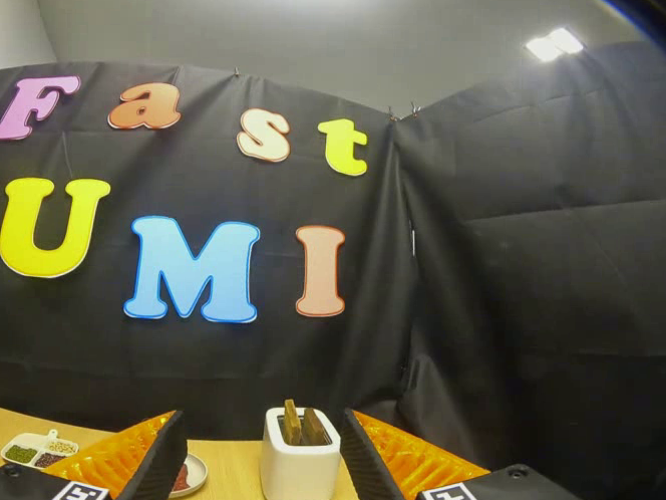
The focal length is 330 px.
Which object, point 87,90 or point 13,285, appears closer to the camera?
point 13,285

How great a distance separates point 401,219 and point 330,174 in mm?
314

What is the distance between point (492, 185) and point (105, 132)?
3.950 ft

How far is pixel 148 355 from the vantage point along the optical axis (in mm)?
714

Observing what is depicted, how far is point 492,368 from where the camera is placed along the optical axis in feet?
2.560

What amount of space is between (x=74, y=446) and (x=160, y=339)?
41.3 centimetres

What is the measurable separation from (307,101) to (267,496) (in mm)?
1374

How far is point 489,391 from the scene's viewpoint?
758 millimetres

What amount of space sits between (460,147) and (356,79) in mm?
891

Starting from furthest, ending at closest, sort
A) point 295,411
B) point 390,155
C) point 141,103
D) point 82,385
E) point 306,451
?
point 390,155 → point 141,103 → point 82,385 → point 295,411 → point 306,451

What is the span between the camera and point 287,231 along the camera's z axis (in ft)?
3.204

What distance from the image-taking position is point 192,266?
81.2 cm

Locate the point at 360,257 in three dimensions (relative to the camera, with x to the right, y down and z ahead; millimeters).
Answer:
(93, 27, 1073)

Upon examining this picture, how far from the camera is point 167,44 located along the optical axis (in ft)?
3.933

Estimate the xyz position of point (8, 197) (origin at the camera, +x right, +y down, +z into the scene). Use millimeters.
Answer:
(-891, -212, 542)

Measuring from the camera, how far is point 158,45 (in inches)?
46.69

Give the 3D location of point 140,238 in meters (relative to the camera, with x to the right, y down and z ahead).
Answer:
(-0.515, -0.046, 0.760)

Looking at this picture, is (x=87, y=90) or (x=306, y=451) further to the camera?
(x=87, y=90)

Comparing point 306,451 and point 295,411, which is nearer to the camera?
point 306,451

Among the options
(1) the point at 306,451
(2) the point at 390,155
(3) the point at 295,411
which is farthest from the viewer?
(2) the point at 390,155

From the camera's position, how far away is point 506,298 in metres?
0.795

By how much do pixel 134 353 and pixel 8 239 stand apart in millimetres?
540

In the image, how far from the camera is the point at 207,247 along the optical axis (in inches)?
33.14
